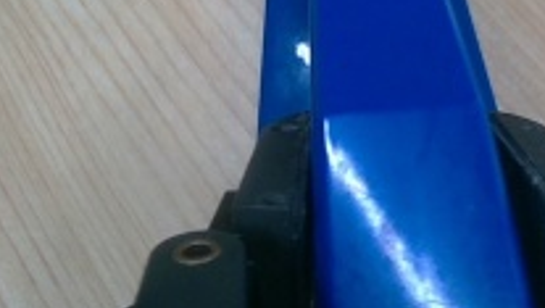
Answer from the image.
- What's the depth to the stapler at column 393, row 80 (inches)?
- 3.3 in
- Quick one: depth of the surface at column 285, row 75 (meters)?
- 0.125 m
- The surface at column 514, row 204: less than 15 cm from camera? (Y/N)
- Y
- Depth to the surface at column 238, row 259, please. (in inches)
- 2.7 in
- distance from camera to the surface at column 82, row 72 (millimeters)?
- 157 mm
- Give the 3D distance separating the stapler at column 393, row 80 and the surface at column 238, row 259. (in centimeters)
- 3.6 cm
